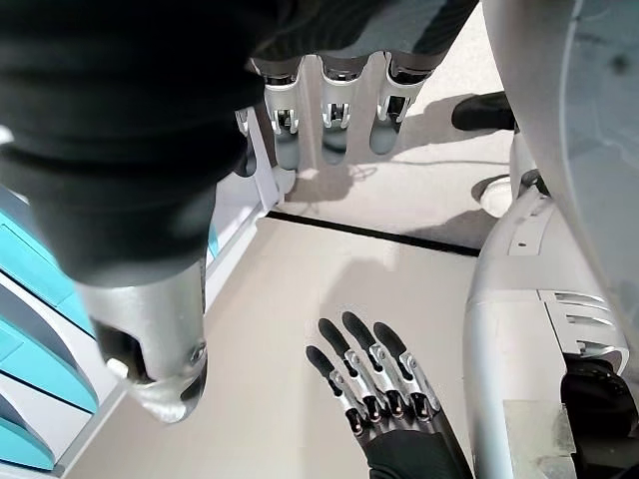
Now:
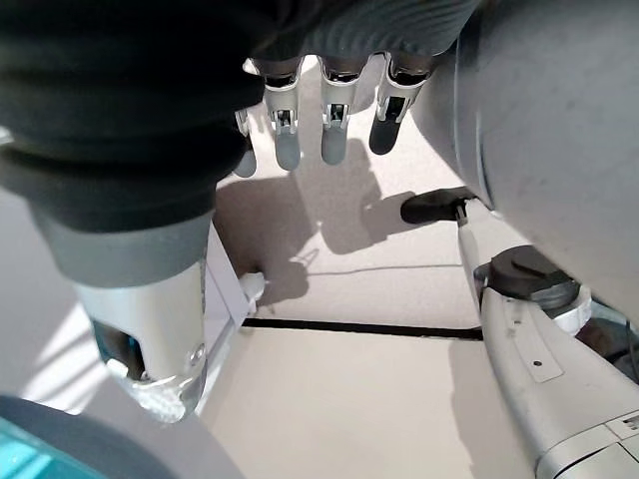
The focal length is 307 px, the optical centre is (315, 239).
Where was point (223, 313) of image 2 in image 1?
[253, 197]
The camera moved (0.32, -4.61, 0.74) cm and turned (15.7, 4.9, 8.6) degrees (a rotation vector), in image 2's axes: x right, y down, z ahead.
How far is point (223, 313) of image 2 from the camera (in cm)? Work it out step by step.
In image 1: (253, 197)
Lens distortion: small
With the camera's turn undone = (253, 197) rotated by (-15.7, -4.9, -8.6) degrees = (225, 293)
Disparity in y = 293 - 313 = -20 px
Pixels from centre = 293 - 239 = 54 px
Depth = (focal length · move down - pixels from centre · move ahead) / disparity = (307 · (-4.61) - 54 · 0.74) / (-20) = (-1415.27 - 39.96) / (-20) = -1455.23 / (-20) = 72.8 cm
